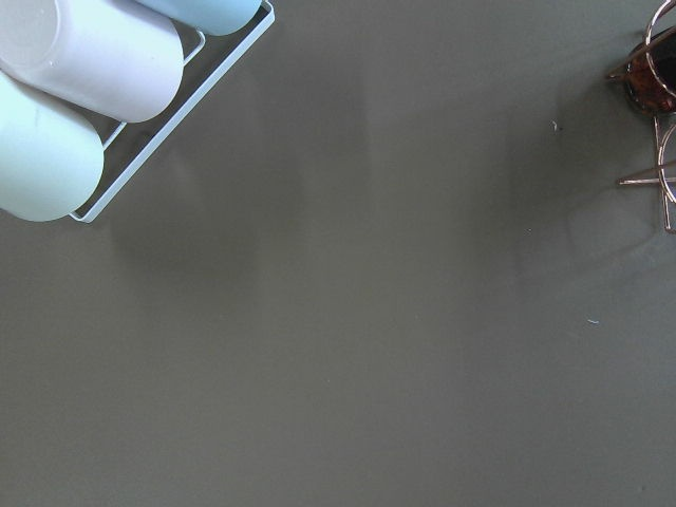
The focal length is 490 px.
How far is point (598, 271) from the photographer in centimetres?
40.5

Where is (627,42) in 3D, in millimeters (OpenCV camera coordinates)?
(245, -181, 414)

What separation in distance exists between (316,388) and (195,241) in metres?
0.152

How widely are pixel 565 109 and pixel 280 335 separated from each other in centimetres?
30.1

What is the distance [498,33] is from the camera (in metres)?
0.411

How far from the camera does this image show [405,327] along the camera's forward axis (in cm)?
39.7

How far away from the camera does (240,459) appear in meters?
0.388

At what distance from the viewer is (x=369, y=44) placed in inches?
16.01

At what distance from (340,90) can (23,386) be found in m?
0.345

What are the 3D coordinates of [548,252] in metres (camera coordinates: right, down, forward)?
(0.173, -0.003, 0.404)

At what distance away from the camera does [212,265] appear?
39.4cm

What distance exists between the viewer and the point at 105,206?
393mm

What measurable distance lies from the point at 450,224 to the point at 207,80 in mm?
227

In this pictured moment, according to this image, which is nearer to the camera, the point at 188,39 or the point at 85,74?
the point at 85,74

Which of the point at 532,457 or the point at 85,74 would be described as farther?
the point at 532,457

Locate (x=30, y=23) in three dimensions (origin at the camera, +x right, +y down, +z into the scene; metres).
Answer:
(-0.151, -0.114, 0.239)

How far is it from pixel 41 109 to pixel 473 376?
349 millimetres

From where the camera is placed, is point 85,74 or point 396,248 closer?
point 85,74

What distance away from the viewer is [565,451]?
0.397 metres

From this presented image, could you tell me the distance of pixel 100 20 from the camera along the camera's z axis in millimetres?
254

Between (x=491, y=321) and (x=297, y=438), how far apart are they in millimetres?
182
